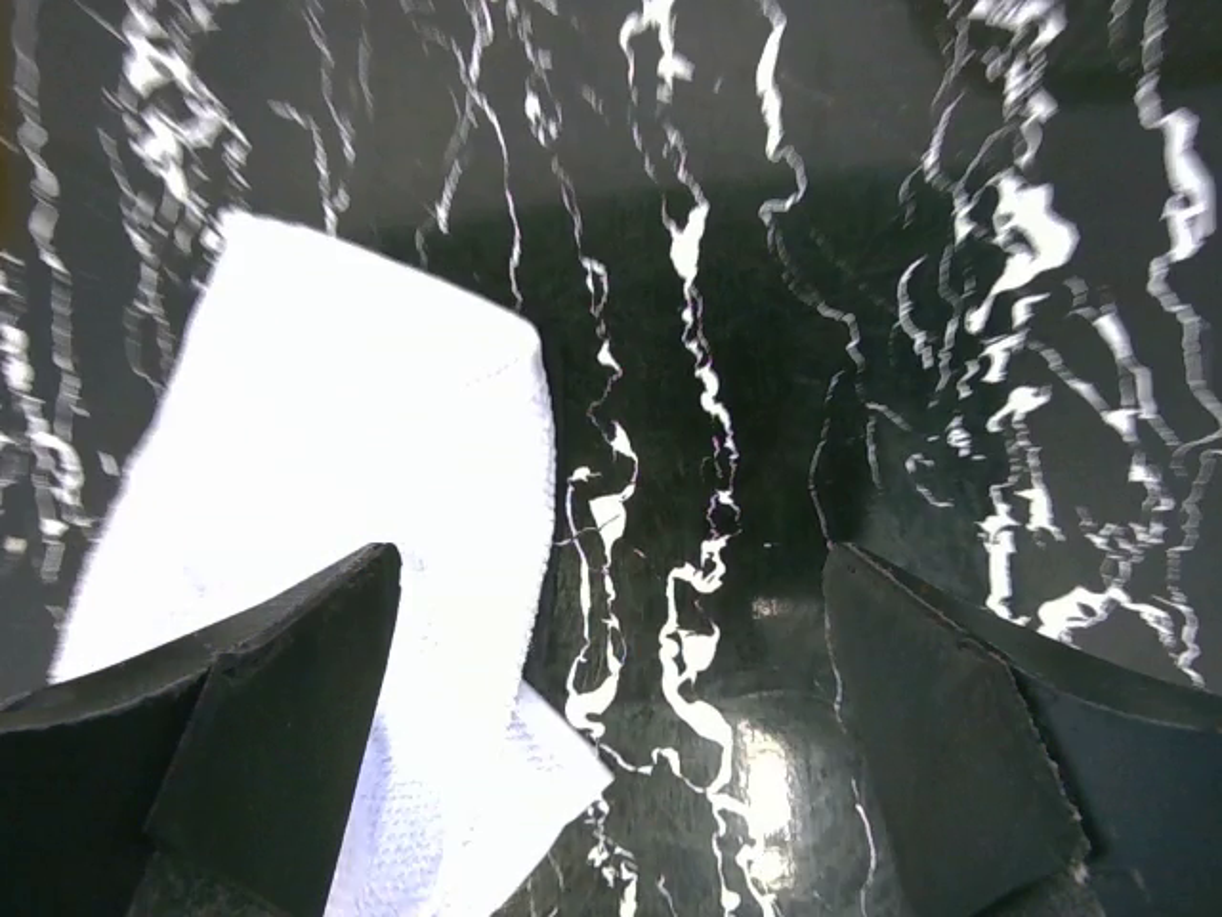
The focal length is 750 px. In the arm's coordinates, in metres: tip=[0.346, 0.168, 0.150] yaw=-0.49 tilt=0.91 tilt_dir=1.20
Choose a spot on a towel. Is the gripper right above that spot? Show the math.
Towel: at (354, 402)
Where the gripper would land: (672, 526)
Gap right in the picture ≈ -0.128 m
Gap up in the picture ≈ 0.052 m
Picture right, in the arm's axes = (cos(yaw), sin(yaw)) = (cos(-0.49), sin(-0.49)) = (0.882, -0.471)
Picture up, in the arm's axes = (-sin(yaw), cos(yaw)) = (0.471, 0.882)
Move = gap right × picture right + gap up × picture up = -0.128 × (0.882, -0.471) + 0.052 × (0.471, 0.882) = (-0.088, 0.106) m
New position = tip + move = (0.346, 0.168) + (-0.088, 0.106) = (0.258, 0.274) m
Distance to move = √((-0.088)² + 0.106²) = 0.138 m
Lined up (within 0.02 m)? 0.138 ≥ 0.02, so no
